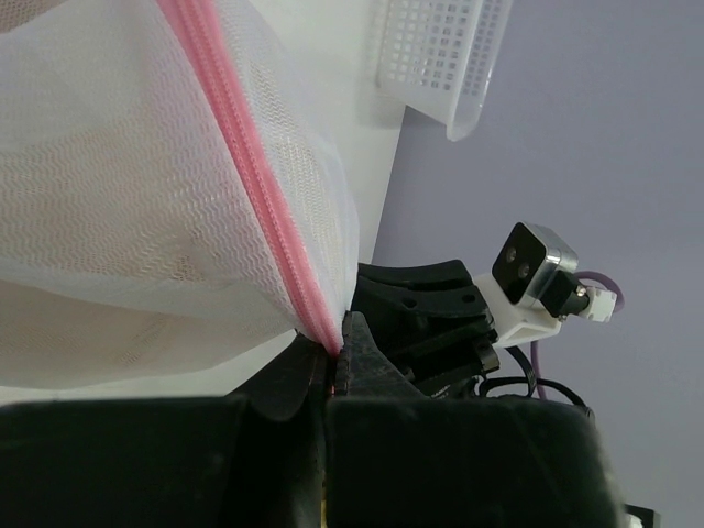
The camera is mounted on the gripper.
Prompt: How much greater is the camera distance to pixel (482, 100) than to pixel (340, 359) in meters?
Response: 0.555

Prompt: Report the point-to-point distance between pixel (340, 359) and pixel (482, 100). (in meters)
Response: 0.652

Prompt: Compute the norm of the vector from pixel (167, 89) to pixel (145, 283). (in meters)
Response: 0.053

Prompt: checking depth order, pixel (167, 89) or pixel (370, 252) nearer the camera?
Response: pixel (167, 89)

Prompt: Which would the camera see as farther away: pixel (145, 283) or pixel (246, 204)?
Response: pixel (145, 283)

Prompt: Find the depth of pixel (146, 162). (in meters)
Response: 0.111

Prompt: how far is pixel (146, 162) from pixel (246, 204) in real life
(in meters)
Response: 0.032

